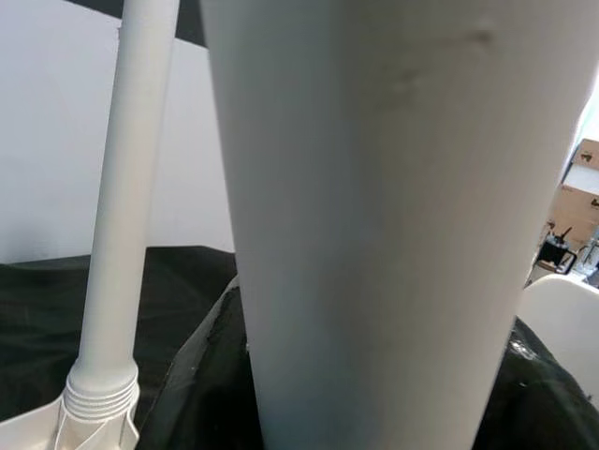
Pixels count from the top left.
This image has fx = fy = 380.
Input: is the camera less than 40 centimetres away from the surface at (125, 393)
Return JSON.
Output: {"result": true}
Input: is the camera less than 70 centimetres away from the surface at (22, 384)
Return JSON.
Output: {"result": true}
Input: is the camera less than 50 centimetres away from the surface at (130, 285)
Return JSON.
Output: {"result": true}
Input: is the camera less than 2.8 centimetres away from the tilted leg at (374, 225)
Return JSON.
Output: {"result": false}
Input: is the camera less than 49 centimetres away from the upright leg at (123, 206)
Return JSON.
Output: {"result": true}
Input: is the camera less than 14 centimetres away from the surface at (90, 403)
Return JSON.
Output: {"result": false}
